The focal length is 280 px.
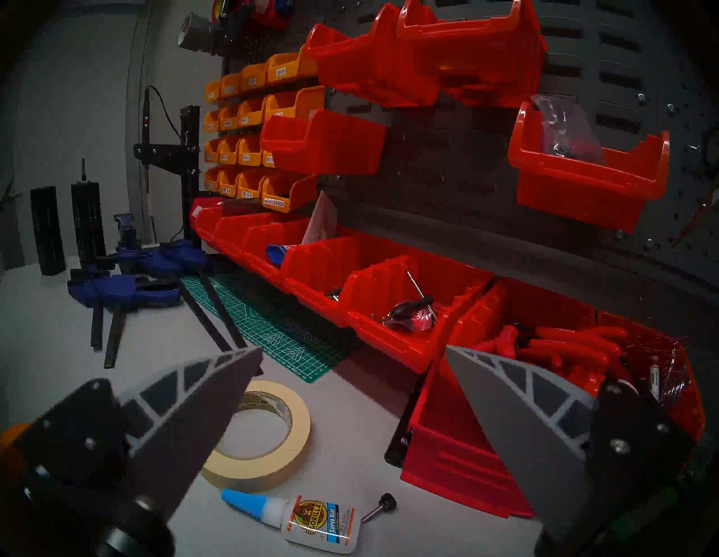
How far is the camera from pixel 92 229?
1.673 ft

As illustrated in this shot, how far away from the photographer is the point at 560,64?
24.0 cm

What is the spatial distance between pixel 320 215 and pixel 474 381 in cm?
32.7

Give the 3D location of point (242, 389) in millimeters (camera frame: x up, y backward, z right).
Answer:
(-40, -93, -40)

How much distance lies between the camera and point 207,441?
0.239 ft

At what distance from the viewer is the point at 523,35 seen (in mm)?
174

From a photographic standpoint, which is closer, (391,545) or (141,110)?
(391,545)

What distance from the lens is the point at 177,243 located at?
60.4 cm

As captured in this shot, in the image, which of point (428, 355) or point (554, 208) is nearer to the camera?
point (554, 208)

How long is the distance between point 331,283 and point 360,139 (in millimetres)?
205

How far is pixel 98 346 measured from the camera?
32.3cm

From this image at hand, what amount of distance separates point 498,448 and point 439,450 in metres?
0.156

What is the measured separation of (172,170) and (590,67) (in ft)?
2.566

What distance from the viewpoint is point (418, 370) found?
24.5cm

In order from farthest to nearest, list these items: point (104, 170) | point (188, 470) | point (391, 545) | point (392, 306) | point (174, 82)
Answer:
point (104, 170), point (174, 82), point (392, 306), point (391, 545), point (188, 470)

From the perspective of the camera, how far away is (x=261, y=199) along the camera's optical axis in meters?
0.526

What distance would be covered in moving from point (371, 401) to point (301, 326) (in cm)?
18.3

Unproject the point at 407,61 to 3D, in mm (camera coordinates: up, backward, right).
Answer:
(222, -256, 54)

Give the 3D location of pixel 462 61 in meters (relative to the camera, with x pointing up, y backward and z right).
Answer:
(0.172, -0.193, 0.086)

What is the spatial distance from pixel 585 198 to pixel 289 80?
0.494 m

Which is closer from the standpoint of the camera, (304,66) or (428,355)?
(428,355)

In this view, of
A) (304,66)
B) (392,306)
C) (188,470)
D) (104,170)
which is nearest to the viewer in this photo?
(188,470)

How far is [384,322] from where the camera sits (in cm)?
30.7
